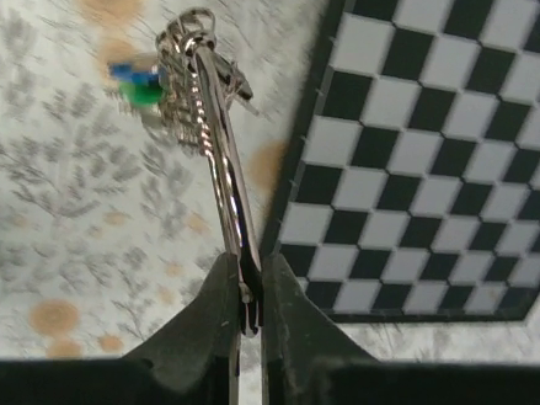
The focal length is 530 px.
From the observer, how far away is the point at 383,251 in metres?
0.459

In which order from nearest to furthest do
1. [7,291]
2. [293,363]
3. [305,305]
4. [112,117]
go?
1. [293,363]
2. [305,305]
3. [112,117]
4. [7,291]

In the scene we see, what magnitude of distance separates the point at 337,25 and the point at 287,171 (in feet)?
0.357

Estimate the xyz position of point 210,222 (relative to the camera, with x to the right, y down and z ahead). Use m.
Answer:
(-0.047, 0.016, 0.423)

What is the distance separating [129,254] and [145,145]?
95mm

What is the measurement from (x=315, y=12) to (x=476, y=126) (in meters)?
0.158

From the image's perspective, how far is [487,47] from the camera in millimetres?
383

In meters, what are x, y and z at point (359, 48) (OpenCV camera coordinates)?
(0.060, -0.103, 0.358)

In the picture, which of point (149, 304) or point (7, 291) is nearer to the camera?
point (7, 291)

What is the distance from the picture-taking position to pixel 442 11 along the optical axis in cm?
36.0

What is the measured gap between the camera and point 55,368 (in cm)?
3.3

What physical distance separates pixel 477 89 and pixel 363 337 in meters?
0.272

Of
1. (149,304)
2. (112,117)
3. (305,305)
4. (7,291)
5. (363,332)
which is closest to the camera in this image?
(305,305)

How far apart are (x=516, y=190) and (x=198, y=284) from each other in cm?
28.5

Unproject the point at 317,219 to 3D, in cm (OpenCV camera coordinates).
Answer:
(3.8, 1.4, 42.4)

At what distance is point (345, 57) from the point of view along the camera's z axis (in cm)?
35.9

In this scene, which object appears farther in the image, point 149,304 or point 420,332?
point 420,332

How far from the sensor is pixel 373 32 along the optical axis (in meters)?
0.355

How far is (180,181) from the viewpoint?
1.301 ft

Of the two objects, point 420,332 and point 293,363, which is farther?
point 420,332

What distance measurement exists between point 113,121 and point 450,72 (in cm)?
24.2

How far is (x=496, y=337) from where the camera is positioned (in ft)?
1.980

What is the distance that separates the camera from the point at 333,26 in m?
0.346
